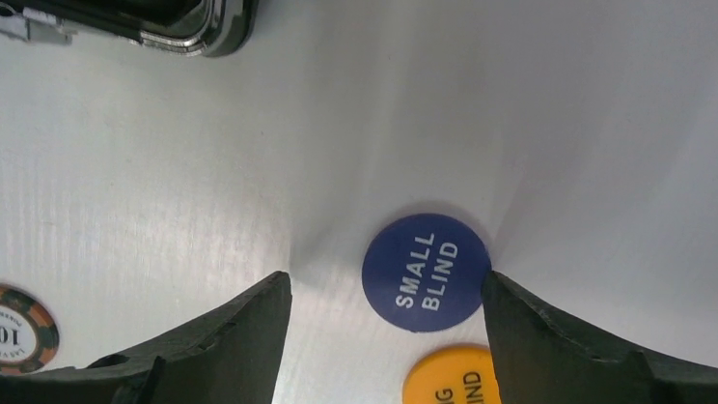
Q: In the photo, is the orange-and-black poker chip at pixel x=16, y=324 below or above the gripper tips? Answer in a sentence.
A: In the photo, the orange-and-black poker chip at pixel x=16, y=324 is below the gripper tips.
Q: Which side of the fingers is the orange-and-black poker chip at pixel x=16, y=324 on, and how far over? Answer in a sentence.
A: I need to move sideways to line up with the orange-and-black poker chip at pixel x=16, y=324, and the move is 14.8 cm to the left.
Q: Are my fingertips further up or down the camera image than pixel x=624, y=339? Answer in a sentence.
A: The fingertips are further up in the camera image.
